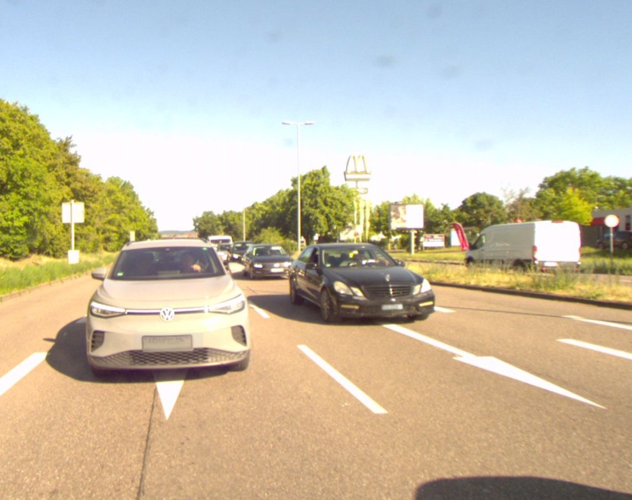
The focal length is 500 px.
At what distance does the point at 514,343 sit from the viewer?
8.81 m

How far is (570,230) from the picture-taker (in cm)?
2342

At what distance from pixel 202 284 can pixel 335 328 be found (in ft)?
13.9

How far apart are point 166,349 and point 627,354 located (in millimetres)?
6567

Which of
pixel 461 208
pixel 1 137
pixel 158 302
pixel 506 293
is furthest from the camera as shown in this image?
pixel 461 208

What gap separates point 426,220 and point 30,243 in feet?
182

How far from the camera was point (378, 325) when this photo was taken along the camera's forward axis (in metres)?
10.2

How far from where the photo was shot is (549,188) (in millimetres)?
75751

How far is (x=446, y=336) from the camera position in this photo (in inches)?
366

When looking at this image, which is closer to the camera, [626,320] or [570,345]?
[570,345]

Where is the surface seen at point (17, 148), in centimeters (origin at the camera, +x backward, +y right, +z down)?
(-3190, -2126, -733)

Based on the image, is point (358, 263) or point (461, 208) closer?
point (358, 263)

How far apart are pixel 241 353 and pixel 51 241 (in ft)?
123

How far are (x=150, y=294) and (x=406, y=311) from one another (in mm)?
5231

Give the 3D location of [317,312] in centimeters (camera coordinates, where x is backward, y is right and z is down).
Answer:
(-1017, -10, 122)

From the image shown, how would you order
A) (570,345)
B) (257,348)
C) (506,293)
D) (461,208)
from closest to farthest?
(257,348), (570,345), (506,293), (461,208)

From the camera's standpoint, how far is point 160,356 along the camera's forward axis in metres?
5.07

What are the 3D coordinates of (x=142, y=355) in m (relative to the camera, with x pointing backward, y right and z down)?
(-4.89, -1.79, 1.08)

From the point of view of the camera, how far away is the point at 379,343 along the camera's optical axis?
28.0ft

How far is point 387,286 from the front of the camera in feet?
31.4

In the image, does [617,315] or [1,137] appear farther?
[1,137]

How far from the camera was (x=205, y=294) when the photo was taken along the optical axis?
5.85 metres

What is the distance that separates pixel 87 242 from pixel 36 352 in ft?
164
